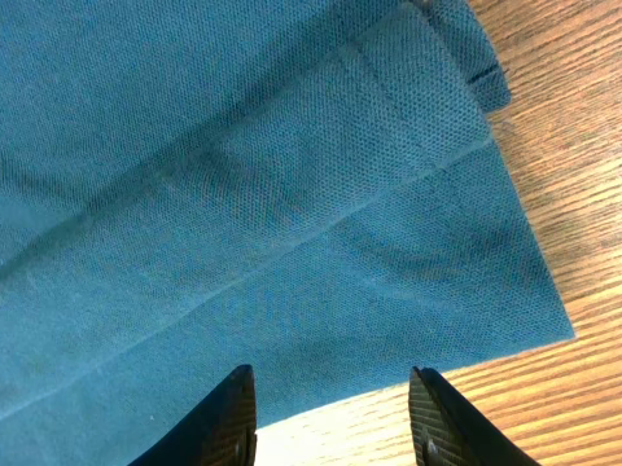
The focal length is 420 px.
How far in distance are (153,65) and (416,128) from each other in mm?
88

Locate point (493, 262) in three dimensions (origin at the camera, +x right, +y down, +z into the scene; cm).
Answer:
(6.1, 1.0, 13.6)

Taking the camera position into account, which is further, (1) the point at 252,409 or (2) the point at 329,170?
(2) the point at 329,170

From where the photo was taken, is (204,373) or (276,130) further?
(204,373)

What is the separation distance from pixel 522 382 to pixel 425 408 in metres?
0.107

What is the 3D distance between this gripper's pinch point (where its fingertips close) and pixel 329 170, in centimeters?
6.2

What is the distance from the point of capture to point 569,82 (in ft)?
0.382

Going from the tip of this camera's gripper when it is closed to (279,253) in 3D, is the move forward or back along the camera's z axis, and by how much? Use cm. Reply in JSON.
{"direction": "forward", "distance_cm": 5.4}

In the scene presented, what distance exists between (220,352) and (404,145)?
0.392 feet

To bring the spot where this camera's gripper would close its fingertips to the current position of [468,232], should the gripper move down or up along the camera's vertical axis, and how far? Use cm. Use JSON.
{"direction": "up", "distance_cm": 3.5}

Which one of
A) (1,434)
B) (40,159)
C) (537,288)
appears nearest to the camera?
(537,288)

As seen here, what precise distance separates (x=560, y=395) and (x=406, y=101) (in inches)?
5.35

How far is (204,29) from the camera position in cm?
13.2

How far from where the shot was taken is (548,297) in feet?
0.454

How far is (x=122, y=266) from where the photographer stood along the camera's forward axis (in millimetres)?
165

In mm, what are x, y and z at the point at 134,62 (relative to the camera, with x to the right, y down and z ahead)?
(-57, -56, 141)

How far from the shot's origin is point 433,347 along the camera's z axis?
0.161 metres

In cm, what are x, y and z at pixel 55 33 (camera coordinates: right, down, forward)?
(-8.3, -6.5, 14.2)

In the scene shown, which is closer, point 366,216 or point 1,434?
point 366,216

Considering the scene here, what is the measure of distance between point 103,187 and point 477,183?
134 mm

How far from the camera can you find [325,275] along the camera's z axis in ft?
0.508

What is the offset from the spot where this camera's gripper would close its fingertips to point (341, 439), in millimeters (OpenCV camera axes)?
(7, 62, 100)

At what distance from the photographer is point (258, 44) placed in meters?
0.130

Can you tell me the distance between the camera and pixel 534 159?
127 millimetres

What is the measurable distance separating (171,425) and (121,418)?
28mm

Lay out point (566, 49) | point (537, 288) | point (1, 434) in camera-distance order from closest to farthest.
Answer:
point (566, 49)
point (537, 288)
point (1, 434)

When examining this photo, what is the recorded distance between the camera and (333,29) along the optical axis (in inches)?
4.86
